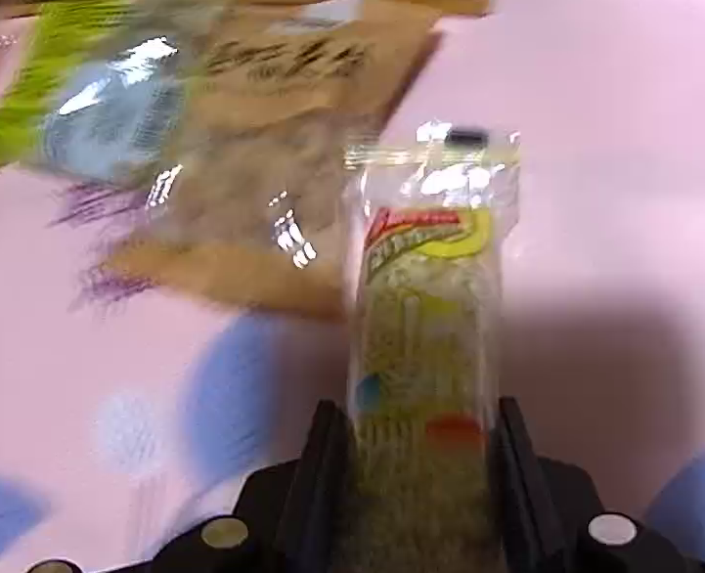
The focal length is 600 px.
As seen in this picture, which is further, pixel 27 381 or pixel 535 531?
pixel 27 381

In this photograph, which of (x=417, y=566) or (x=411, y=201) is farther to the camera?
(x=411, y=201)

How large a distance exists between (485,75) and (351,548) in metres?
0.132

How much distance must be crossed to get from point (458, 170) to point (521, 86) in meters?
0.045

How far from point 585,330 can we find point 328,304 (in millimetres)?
62

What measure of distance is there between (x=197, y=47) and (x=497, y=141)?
3.89 inches

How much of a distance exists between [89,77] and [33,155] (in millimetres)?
30

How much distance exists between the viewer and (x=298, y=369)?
14.5 centimetres

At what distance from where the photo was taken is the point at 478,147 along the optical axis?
140mm

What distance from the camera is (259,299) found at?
0.499 ft

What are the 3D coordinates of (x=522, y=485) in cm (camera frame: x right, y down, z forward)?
(2.6, 3.1, 8.7)

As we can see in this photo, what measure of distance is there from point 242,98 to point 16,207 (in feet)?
0.315

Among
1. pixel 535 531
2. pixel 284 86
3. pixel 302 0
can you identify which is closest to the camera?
pixel 535 531

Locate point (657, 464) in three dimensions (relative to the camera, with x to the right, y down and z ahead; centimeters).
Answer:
(6.8, 4.1, 11.9)

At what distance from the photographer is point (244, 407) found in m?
0.143

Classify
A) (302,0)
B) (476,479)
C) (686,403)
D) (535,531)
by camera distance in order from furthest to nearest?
(302,0), (686,403), (476,479), (535,531)

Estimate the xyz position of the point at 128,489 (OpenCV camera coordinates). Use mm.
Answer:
(-58, 52, 141)

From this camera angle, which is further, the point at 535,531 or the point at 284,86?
the point at 284,86

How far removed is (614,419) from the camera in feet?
0.411

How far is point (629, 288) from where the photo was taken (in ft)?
0.443

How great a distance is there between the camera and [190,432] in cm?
14.3

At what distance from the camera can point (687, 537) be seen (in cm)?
11.1

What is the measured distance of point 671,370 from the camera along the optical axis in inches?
4.96
